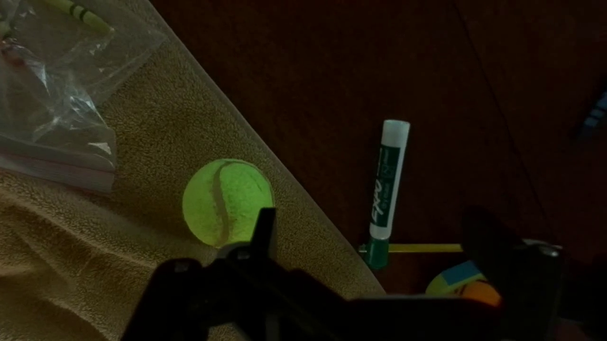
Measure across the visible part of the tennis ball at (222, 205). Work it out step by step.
True size ≈ 6.0 cm
Edge pixels: (200, 239), (251, 164)
Apparent size = √((251 − 200)² + (239 − 164)²) = 91 px
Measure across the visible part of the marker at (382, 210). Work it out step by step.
True size ≈ 12.2 cm
Edge pixels: (373, 268), (397, 120)
Apparent size = √((397 − 373)² + (268 − 120)²) = 150 px
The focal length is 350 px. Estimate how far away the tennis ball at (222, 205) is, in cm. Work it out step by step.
Distance = focal length × true size ÷ apparent size = 350 × 6.0 ÷ 91 = 23.1 cm
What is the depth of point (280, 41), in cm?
24.1
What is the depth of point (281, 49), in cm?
24.3
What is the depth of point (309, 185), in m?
0.279
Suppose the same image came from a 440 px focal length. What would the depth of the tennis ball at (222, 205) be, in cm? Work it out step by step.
Distance = focal length × true size ÷ apparent size = 440 × 6.0 ÷ 91 = 29.0 cm
